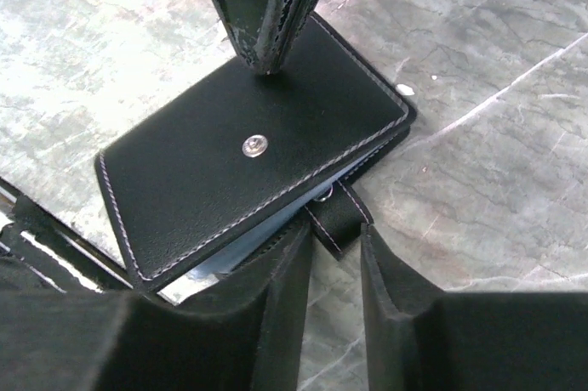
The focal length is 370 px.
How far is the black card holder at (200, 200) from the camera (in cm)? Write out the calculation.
Physical size ≈ 10.2 cm
Edge pixels: (119, 244), (368, 64)
Size in the image = √((368 − 119)² + (244 − 64)²) = 307 px
Depth = focal length × physical size / size in the image = 370 × 10.2 / 307 = 12.3 cm
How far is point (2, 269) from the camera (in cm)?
15.0
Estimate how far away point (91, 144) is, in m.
0.161
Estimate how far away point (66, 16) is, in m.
0.171
